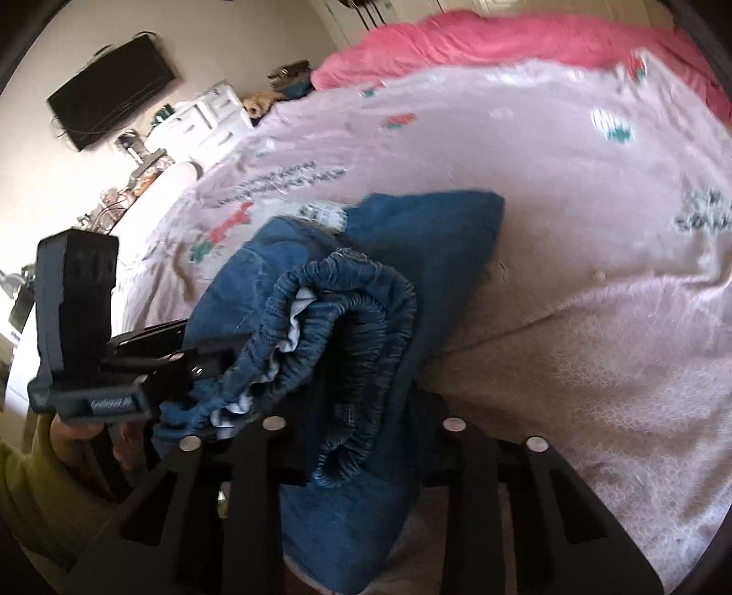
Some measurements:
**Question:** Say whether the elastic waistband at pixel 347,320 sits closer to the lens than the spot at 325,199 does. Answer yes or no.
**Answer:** Yes

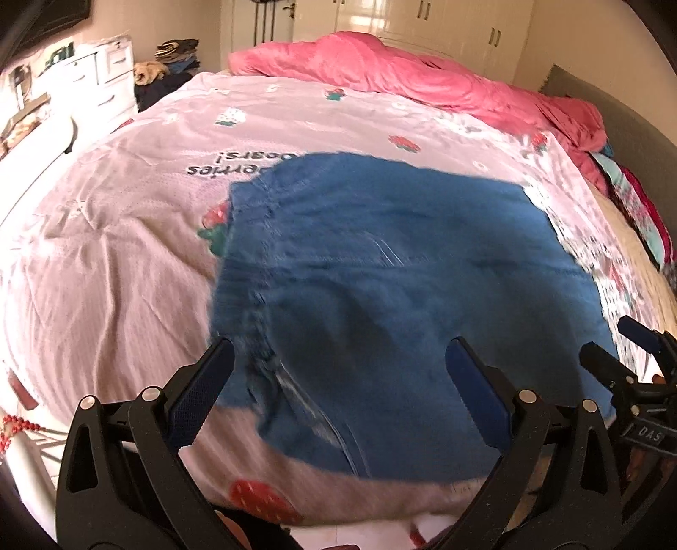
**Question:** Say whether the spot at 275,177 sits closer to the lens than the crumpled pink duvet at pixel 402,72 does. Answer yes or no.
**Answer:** Yes

